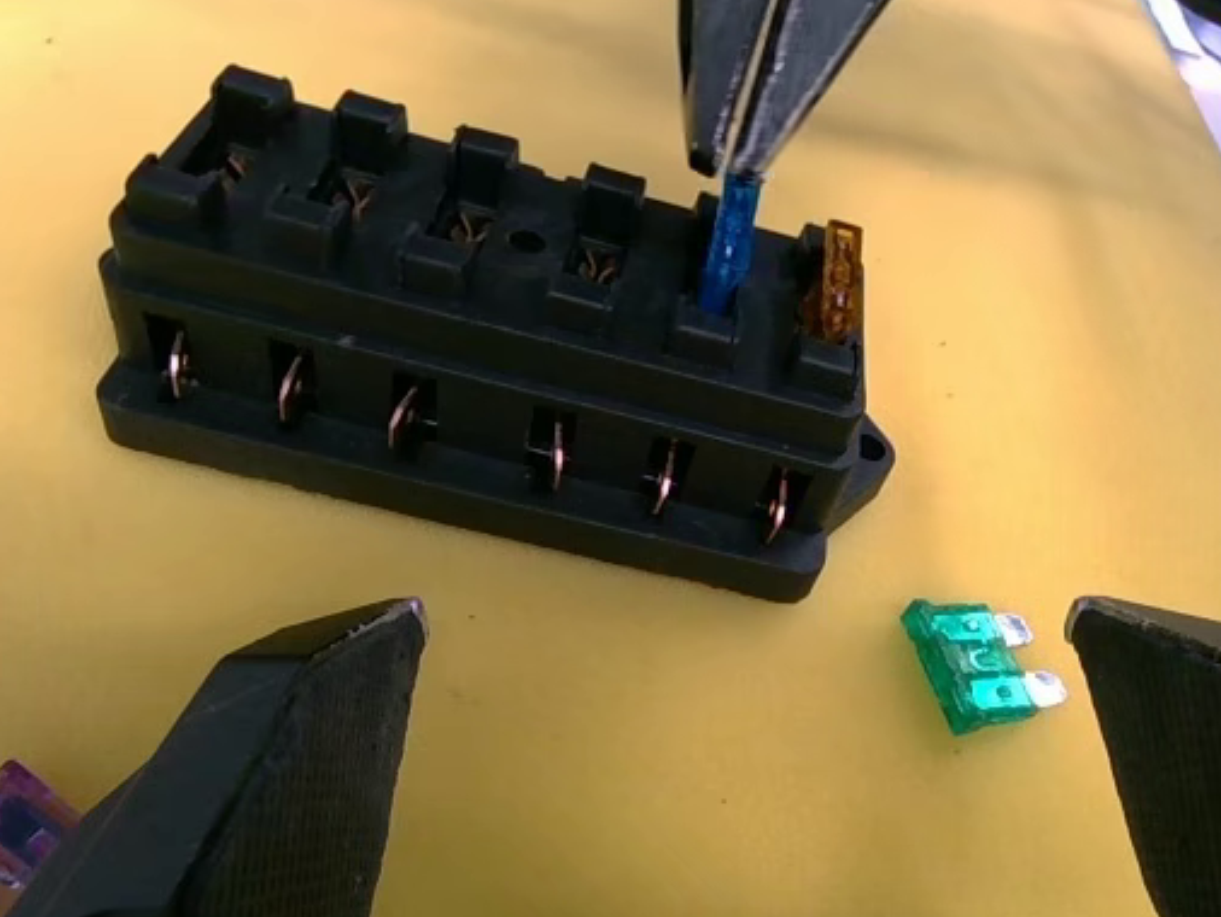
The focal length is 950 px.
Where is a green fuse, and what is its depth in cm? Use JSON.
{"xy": [966, 643], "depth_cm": 12.1}
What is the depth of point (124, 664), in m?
0.101
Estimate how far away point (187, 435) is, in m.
0.119
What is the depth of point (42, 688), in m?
0.098
